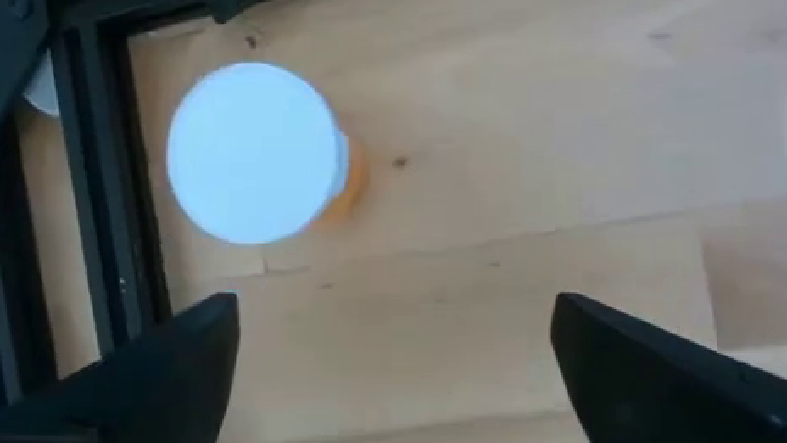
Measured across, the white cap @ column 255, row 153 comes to 4.5 cm.
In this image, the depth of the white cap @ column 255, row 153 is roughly 13.5 cm.
